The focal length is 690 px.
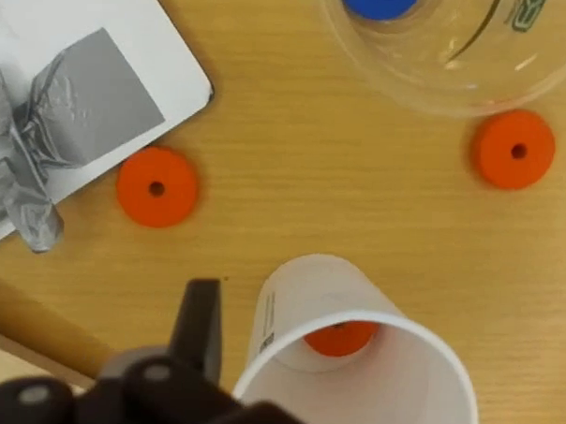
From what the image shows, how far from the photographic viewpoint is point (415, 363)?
0.27 metres

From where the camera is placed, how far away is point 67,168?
0.995ft

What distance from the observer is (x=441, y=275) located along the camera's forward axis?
33.7 centimetres

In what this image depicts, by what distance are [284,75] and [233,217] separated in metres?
0.07

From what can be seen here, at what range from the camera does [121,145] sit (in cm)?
30.3

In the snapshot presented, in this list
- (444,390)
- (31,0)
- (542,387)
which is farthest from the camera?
(542,387)

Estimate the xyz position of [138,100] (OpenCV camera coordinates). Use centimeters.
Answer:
(-6.3, -4.9, 29.8)

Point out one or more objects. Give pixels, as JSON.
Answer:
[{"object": "clear cup", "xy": [545, 56]}]

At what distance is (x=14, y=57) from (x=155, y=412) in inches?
8.98

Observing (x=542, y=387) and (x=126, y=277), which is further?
(x=542, y=387)

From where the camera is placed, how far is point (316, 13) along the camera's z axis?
0.985ft

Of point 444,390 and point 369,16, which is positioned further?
point 369,16

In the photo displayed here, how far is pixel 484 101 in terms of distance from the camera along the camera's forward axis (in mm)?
316

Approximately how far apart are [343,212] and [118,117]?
11.2 cm

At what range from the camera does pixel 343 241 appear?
0.33 m

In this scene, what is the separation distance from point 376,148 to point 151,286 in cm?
12.5

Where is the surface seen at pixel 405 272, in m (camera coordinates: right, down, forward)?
(0.060, 0.030, 0.336)

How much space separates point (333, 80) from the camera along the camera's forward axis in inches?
12.14
